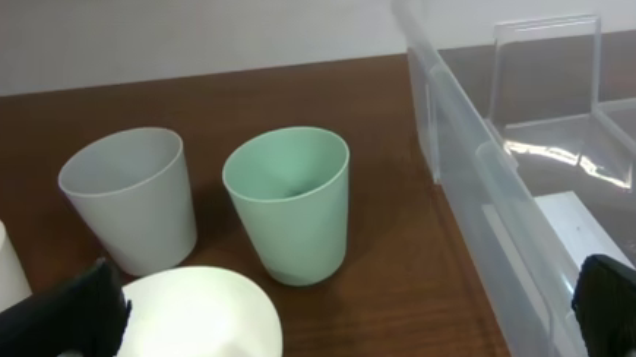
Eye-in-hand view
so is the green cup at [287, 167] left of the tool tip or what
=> Yes
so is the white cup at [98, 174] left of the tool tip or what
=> Yes
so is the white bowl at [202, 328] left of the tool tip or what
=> Yes
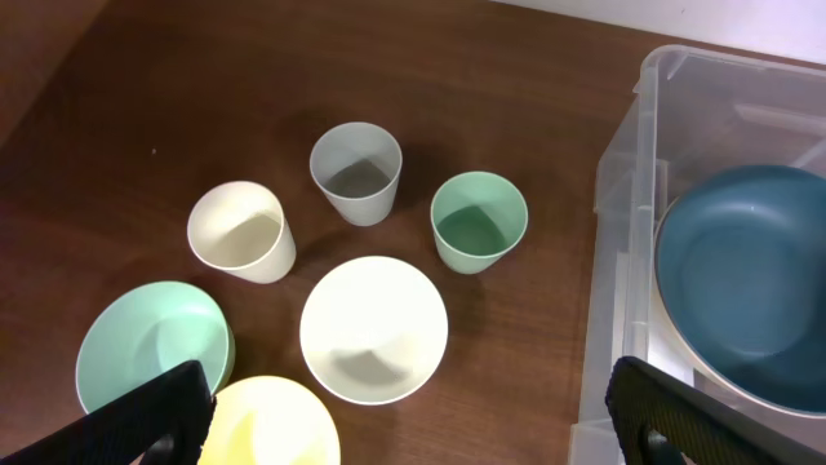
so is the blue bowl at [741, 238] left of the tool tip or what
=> No
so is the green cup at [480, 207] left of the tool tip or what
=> No
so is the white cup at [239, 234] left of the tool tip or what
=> Yes
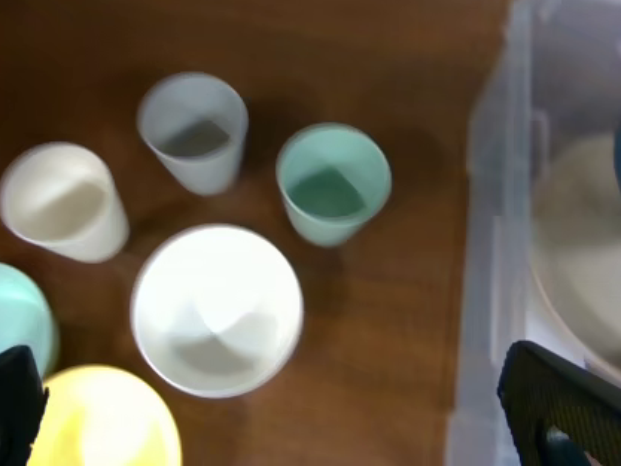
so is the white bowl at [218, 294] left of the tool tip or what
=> Yes
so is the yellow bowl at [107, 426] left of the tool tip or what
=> Yes
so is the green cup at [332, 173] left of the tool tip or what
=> No
